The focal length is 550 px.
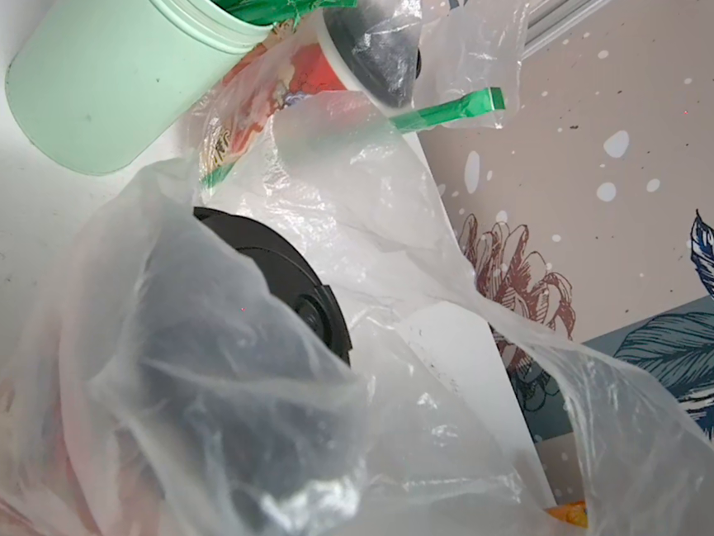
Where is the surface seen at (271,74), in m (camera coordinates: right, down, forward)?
(-0.063, -0.133, 0.392)

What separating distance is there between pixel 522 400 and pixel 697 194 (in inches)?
12.51

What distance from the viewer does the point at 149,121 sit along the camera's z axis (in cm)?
32.8

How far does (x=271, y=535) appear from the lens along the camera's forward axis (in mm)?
83

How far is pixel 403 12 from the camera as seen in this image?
0.348 metres

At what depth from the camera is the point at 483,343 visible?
780 millimetres

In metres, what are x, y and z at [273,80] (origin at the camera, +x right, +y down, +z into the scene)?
(-0.062, -0.129, 0.392)

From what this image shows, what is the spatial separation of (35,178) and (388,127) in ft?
0.761

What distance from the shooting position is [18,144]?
1.032 feet

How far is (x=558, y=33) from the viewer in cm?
87.6

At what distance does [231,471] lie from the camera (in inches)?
3.71

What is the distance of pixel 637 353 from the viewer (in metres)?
0.758

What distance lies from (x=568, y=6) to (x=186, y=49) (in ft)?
2.434

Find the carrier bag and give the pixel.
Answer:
[232,381]
